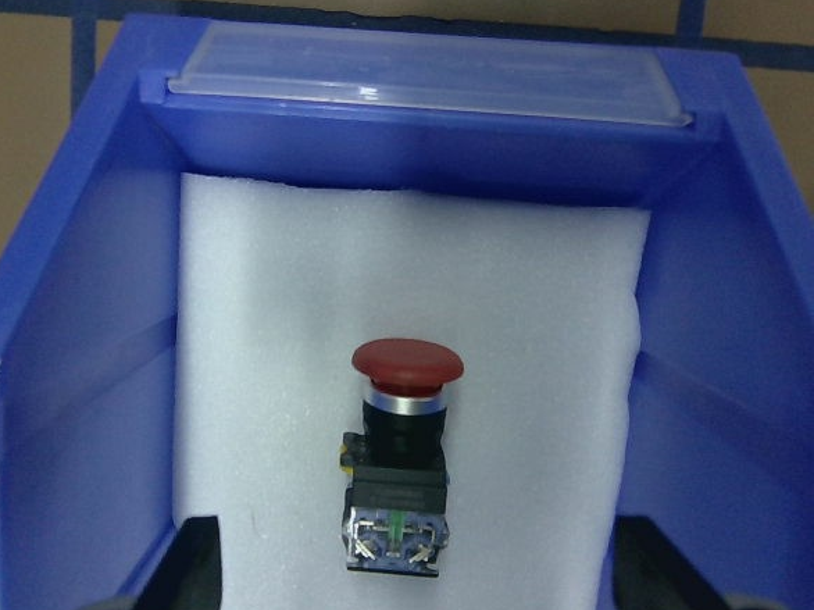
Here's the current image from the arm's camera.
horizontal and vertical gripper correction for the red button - Left by 0.2cm and up by 2.8cm
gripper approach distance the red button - 5.6cm
